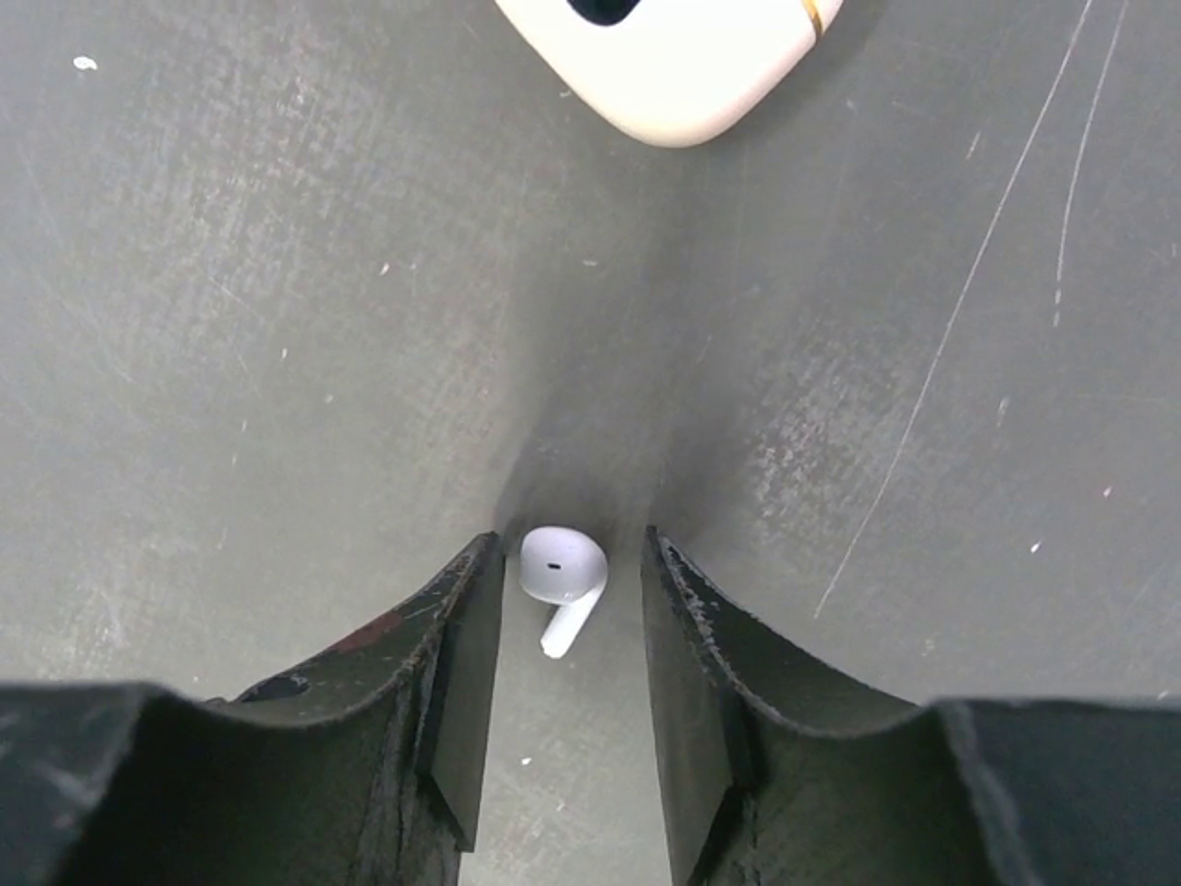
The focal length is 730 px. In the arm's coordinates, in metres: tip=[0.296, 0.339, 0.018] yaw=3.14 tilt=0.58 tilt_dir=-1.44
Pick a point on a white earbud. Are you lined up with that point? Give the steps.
White earbud: pixel (563, 563)
Spot straight below the gripper: (572, 547)
Offset right in the picture ~ -0.001 m
Offset up in the picture ~ -0.004 m
Picture right, in the arm's axes = (cos(yaw), sin(yaw)) = (cos(3.14), sin(3.14)) = (-1.000, 0.002)
Picture up, in the arm's axes = (-sin(yaw), cos(yaw)) = (-0.002, -1.000)
Move = offset right * picture right + offset up * picture up = -0.001 * (-1.000, 0.002) + (-0.004) * (-0.002, -1.000) = (0.001, 0.004) m
New position = tip + move = (0.296, 0.339) + (0.001, 0.004) = (0.297, 0.343) m
Length of the move = sqrt(0.001**2 + 0.004**2) = 0.004 m
Lined up (within 0.02 m)? 0.004 < 0.02, so yes
